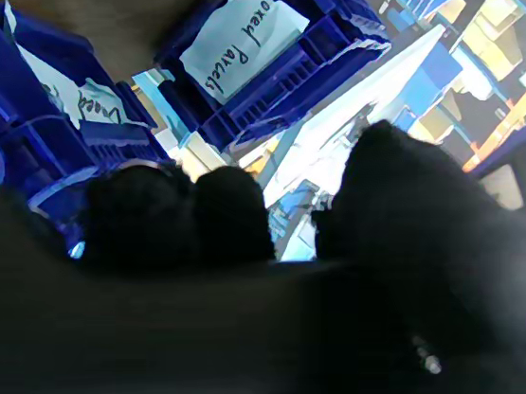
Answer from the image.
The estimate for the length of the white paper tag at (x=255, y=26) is 0.13 metres.
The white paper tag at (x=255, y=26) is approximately 0.08 metres in width.
